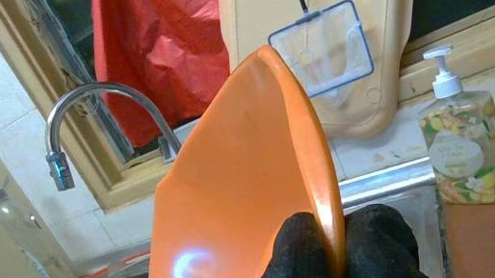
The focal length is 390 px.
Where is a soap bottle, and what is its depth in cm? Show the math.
Location: (459, 125)
Opposite edges: (441, 46), (478, 203)
Size in the image = √((478 - 441)² + (203 - 46)²) = 161 px
True size ≈ 18.1 cm
Depth = focal length · true size / size in the image = 390 · 18.1 / 161 = 43.8 cm
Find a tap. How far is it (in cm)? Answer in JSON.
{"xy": [55, 157], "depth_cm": 58.0}
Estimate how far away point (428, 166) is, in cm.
56.4
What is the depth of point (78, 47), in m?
0.783
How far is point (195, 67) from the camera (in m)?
0.687
